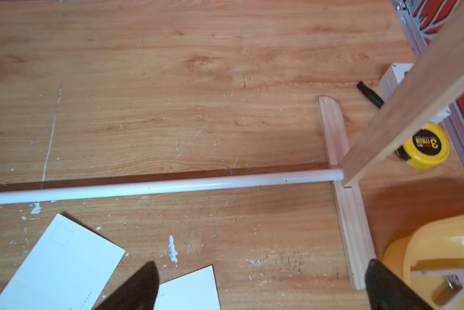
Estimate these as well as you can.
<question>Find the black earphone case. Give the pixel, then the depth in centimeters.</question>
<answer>There isn't a black earphone case in this view.</answer>
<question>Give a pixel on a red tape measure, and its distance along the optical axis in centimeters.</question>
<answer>I can't answer that: there isn't a red tape measure in the photo.</answer>
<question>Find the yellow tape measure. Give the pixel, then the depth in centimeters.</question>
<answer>(423, 144), 26.4 centimetres</answer>
